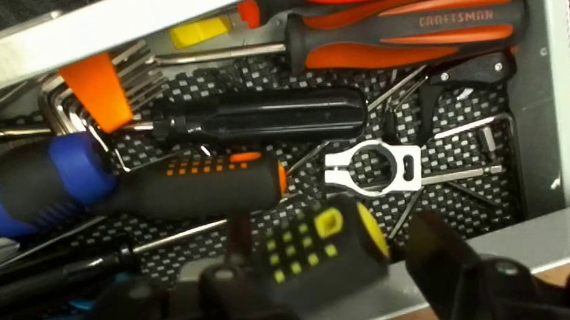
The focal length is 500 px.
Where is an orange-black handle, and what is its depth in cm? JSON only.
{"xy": [213, 180], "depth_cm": 27.3}
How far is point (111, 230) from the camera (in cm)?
31.9
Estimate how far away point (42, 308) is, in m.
0.32
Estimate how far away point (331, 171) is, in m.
0.31
